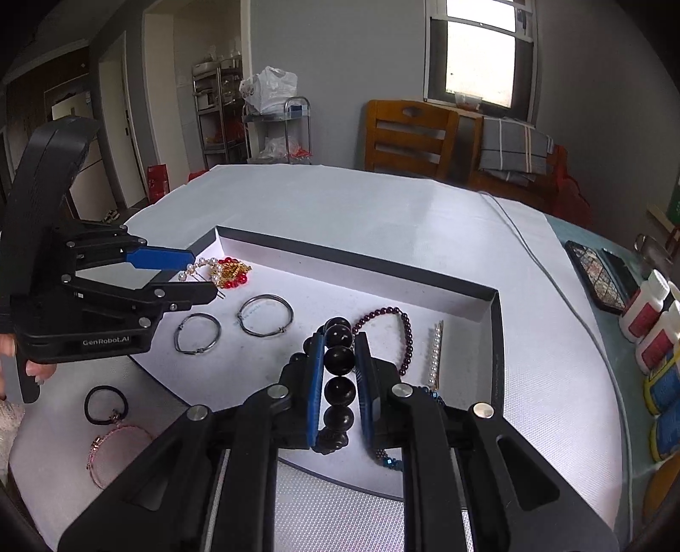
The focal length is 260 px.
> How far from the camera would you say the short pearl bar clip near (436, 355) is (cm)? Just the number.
18.7
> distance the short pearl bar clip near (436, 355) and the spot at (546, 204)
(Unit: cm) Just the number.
103.0
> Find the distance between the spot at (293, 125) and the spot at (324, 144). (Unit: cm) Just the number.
20.0
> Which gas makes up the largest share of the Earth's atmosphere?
Nitrogen
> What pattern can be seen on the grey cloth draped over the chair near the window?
The grey cloth has a pattern of crossing stripes.
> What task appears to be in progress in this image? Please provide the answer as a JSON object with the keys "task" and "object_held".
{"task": "handling jewellery at a tray", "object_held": "black beaded bracelet"}
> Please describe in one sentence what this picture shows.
Black grippers are positioned over a table with a white, dark-edged tray of bracelets and other jewellery, in a room with wooden chairs and a window.
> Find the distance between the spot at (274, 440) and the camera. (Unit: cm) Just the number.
6.3
